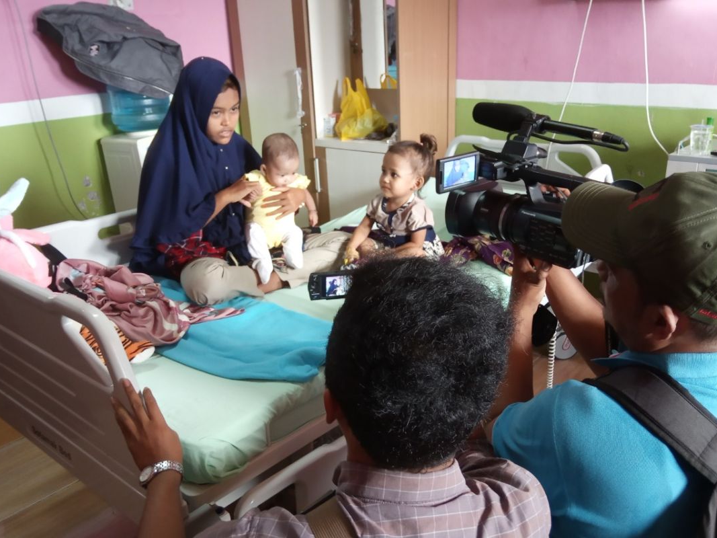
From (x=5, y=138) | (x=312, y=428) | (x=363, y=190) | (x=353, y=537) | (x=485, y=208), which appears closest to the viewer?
(x=353, y=537)

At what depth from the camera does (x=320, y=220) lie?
355 centimetres

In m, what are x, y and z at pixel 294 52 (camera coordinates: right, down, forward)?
(-0.35, -1.19, 3.41)

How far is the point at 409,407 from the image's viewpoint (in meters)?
0.65

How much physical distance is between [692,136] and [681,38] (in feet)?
1.57

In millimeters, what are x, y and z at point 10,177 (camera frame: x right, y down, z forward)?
(-1537, -402, 2769)

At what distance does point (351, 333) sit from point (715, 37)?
2476mm

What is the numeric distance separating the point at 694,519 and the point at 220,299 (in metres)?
1.46

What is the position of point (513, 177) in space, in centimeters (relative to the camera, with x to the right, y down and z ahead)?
(27, -16, 106)

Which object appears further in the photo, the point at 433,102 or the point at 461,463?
the point at 433,102

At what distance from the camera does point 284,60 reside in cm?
344

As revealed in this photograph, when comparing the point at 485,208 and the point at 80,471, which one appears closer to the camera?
the point at 485,208

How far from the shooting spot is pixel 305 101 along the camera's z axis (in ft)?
10.8

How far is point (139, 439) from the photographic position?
1.10 m

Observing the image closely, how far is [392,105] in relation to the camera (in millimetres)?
3342

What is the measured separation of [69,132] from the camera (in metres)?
2.91

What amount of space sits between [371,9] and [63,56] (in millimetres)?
1510

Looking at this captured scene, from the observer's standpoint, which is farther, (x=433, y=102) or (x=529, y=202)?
(x=433, y=102)

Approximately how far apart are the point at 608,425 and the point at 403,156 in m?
1.59

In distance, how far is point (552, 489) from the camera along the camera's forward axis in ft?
2.63

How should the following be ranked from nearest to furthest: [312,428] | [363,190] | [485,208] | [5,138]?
[485,208]
[312,428]
[5,138]
[363,190]

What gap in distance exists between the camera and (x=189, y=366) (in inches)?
62.0

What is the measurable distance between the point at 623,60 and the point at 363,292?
246 centimetres
